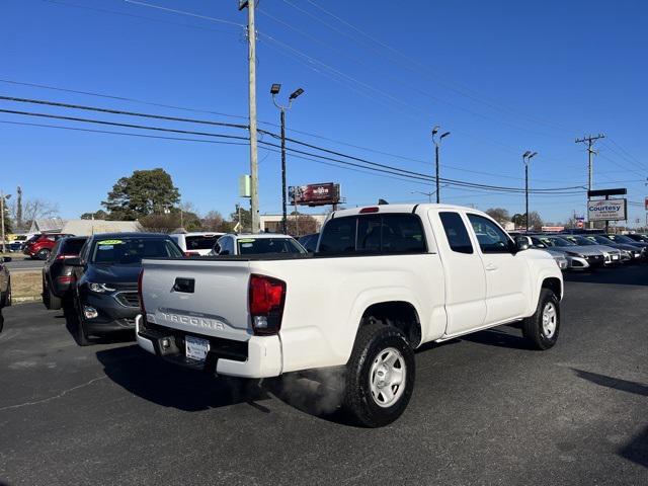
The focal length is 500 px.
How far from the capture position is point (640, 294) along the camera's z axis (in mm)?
12812

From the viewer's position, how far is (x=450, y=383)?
5.30m

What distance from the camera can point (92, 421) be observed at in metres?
4.41

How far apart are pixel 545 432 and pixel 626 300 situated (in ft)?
30.7

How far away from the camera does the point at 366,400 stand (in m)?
3.96

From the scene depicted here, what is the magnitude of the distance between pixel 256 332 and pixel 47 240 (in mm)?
41066

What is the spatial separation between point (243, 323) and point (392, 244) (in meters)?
2.36

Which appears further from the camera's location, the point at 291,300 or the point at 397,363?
the point at 397,363

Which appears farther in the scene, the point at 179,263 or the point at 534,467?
the point at 179,263

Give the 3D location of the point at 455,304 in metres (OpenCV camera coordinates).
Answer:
(1.35, 0.63, 5.14)

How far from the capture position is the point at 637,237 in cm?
3262

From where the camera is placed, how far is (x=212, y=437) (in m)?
3.98

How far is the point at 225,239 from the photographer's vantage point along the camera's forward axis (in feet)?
39.6

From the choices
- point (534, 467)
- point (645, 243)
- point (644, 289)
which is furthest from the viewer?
point (645, 243)

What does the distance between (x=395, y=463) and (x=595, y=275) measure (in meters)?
17.8

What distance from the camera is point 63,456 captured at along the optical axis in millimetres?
3723

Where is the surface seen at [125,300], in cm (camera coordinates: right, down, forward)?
(-279, 80, 702)

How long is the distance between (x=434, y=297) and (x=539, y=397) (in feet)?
4.53

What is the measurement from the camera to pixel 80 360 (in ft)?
21.6

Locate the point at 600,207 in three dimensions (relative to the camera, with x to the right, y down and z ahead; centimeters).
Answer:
(2843, -369, 5131)

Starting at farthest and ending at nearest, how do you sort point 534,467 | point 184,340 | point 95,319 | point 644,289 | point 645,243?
1. point 645,243
2. point 644,289
3. point 95,319
4. point 184,340
5. point 534,467

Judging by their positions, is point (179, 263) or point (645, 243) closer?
point (179, 263)

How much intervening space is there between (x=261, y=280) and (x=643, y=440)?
313cm
